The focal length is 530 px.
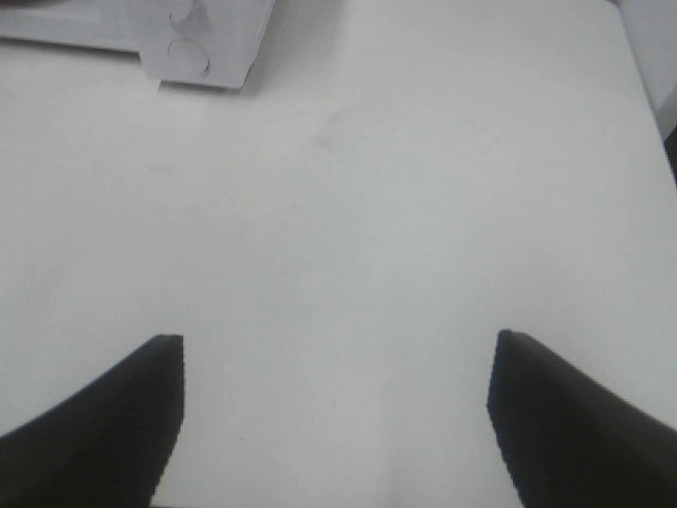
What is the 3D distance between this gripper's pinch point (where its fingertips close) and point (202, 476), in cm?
24.3

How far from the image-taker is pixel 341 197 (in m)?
0.45

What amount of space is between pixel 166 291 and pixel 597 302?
31.9 centimetres

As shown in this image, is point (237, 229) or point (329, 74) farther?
point (329, 74)

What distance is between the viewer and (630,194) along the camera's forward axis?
46.2cm

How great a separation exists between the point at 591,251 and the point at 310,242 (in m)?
0.22

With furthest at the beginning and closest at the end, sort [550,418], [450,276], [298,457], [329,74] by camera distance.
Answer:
1. [329,74]
2. [450,276]
3. [298,457]
4. [550,418]

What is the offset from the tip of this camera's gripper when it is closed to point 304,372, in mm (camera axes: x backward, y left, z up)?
(-237, 23, -62)

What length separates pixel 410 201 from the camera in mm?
447

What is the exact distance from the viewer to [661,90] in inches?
20.89

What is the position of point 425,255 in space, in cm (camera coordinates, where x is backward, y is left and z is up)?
(-41.5, -6.9, -1.7)

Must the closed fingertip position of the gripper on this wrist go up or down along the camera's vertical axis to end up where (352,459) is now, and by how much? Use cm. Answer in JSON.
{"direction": "down", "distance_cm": 10.7}

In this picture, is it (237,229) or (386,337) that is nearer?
(386,337)

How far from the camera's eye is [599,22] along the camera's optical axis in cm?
61.1

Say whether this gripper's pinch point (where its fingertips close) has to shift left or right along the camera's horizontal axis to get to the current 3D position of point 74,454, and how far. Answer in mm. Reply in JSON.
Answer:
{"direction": "left", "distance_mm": 36}

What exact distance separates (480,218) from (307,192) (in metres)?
0.15

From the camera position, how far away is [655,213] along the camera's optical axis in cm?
45.0

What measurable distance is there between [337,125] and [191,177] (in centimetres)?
14.3

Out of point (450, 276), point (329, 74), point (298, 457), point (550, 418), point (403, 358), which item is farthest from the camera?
point (329, 74)

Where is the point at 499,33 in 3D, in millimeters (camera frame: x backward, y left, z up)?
(-591, -179, 222)

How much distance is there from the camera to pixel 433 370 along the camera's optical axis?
1.183ft

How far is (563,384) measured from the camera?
9.2cm

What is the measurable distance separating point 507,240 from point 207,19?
30.5cm

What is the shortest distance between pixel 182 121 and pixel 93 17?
0.11 meters

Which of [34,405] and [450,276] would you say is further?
[450,276]

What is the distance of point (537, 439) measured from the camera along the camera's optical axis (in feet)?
0.32

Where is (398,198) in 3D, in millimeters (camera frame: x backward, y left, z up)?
(-448, -51, 30)
